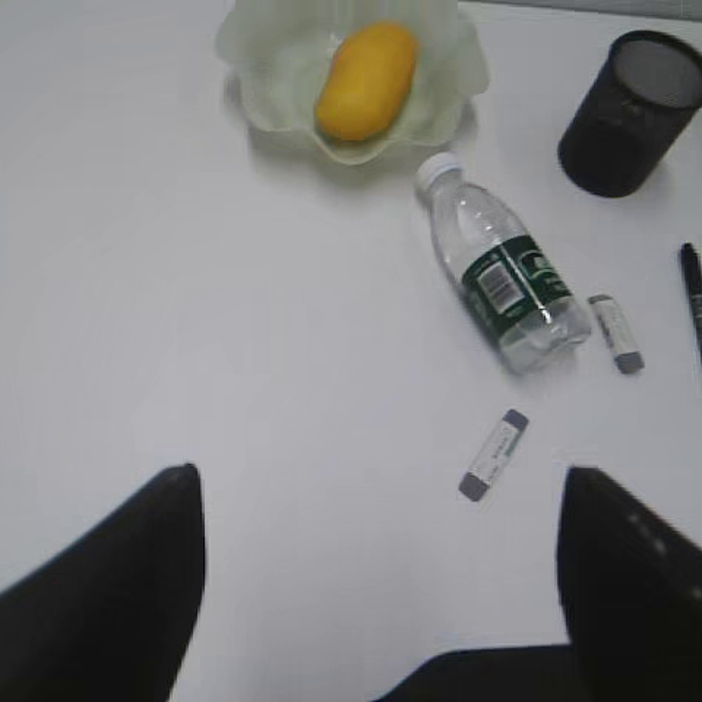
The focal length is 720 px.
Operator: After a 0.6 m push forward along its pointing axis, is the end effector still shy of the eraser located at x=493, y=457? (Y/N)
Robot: N
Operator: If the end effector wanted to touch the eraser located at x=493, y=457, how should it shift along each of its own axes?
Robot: You'd move 78 mm right, 169 mm down and 303 mm forward.
